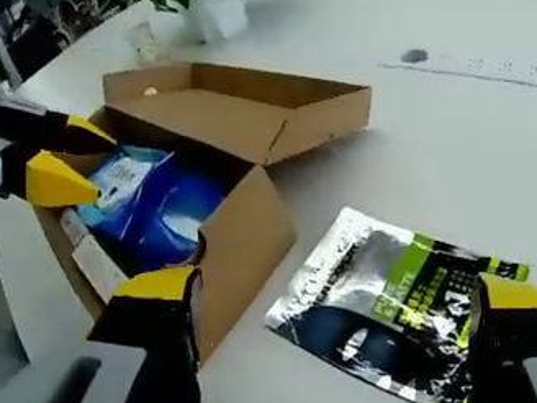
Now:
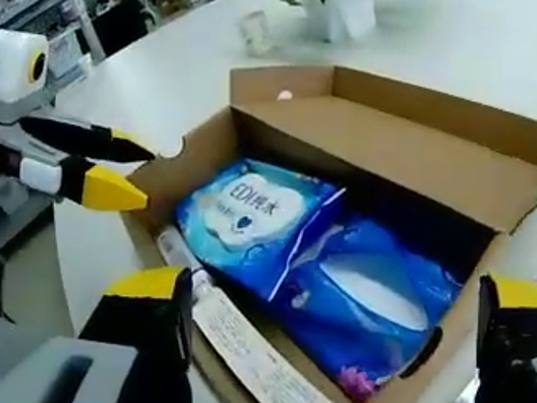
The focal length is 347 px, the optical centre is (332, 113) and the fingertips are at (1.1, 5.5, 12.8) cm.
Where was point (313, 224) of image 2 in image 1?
[150, 181]
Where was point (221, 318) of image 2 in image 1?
[92, 256]
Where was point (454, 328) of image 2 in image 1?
[223, 238]
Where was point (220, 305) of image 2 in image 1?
[91, 247]
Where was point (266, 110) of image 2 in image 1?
[131, 104]
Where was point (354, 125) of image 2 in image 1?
[199, 108]
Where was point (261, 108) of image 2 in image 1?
[128, 104]
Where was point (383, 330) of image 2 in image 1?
[186, 247]
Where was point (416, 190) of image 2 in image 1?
[218, 147]
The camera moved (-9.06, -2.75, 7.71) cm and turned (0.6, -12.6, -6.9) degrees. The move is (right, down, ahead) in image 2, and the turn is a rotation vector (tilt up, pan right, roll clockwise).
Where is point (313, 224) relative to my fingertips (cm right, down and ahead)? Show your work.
In image 1: (150, 181)
Lens distortion: too large to triangulate
Estimated depth: about 22.8 cm
Right of the camera: about -1.3 cm
Down from the camera: about 7.6 cm
Offset = (right, down, depth) - fingertips = (-1.3, 7.6, 22.8) - (1.1, 5.5, 12.8) = (-2.4, 2.1, 10.0) cm
Would the fingertips close on that exact spot? no
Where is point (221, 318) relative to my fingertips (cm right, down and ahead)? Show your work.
In image 1: (92, 256)
Lens distortion: large, but it has little effect on this depth
Corrected for the turn = (92, 256) rotated by (-0.6, 12.6, 6.9) degrees = (177, 221)
Shift in y = 221 - 318 = -97 px
Pixels from centre = 221 - 113 = 108 px
Depth = (focal length * move down - pixels from centre * move ahead) / shift = (347 * (-2.75) - 108 * 7.71) / (-97) = (-954.25 - 832.68) / (-97) = -1786.93 / (-97) = 18.4 cm
Right of the camera: about -7.0 cm
Down from the camera: about 13.0 cm
Offset = (right, down, depth) - fingertips = (-7.0, 13.0, 18.4) - (1.1, 5.5, 12.8) = (-8.1, 7.5, 5.6) cm
Would the fingertips close on that exact spot? no
